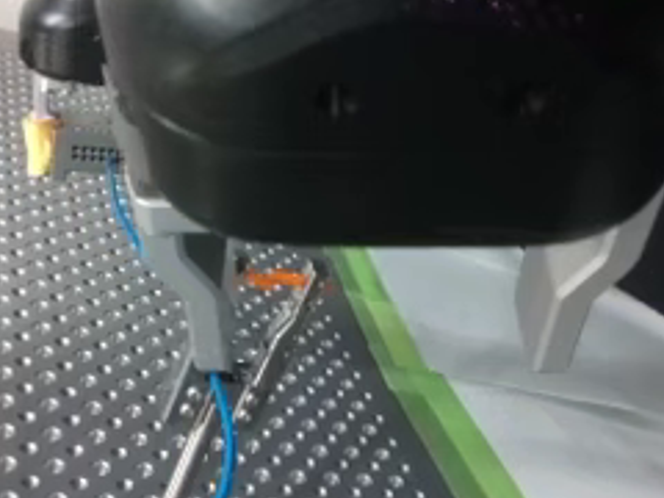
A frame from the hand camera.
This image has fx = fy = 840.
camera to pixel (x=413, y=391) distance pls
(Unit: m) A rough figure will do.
0.53
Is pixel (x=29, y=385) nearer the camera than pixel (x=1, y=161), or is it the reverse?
pixel (x=29, y=385)
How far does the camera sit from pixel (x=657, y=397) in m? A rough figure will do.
0.69
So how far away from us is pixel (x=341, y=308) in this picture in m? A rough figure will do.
0.59
